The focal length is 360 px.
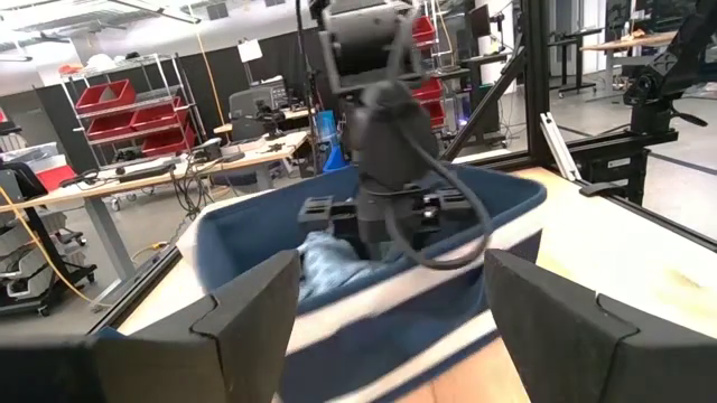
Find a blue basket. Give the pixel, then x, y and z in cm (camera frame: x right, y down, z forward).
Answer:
[505,196], at (13.1, -0.7, 32.9)

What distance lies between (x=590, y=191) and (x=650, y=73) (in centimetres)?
34.9

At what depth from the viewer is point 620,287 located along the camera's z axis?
1.219 ft

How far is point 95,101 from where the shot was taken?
13.743 feet

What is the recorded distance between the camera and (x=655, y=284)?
364 mm

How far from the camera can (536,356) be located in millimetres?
80

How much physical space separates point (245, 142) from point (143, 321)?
2079 millimetres

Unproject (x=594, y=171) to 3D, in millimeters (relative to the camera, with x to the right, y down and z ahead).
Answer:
(491, -69, 758)

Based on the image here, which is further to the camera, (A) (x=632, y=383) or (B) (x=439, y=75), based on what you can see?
(B) (x=439, y=75)

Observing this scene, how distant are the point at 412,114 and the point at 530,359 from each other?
20.9 centimetres

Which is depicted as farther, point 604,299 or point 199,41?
point 199,41

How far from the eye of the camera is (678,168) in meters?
2.635

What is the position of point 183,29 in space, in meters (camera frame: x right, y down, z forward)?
(-2.230, -2.190, 4.494)

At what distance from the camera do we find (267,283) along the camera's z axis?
0.081 m

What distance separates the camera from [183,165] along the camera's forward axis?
2.153 metres

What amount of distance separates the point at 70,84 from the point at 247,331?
5.690m

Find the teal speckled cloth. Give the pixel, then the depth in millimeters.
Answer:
[331, 263], 303 millimeters

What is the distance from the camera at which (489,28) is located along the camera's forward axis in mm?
3702
